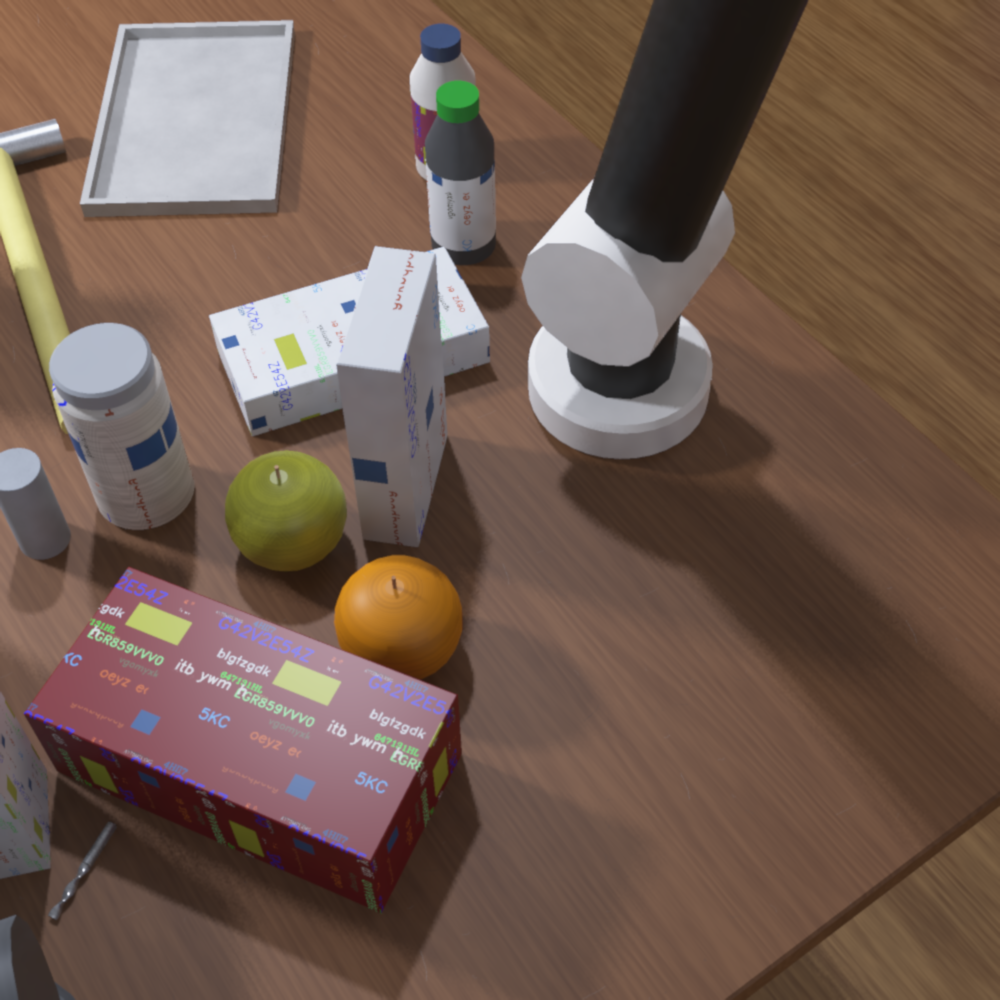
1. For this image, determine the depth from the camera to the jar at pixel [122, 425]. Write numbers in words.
eighty-six centimetres
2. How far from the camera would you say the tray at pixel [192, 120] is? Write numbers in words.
one hundred nineteen centimetres
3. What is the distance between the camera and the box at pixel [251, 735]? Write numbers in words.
seventy-eight centimetres
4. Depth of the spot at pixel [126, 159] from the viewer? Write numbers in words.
one hundred seventeen centimetres
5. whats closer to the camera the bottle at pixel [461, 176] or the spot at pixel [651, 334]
the spot at pixel [651, 334]
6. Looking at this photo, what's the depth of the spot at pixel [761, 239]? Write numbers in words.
two hundred twenty-six centimetres
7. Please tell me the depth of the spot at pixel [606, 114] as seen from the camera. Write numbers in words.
two hundred forty-five centimetres
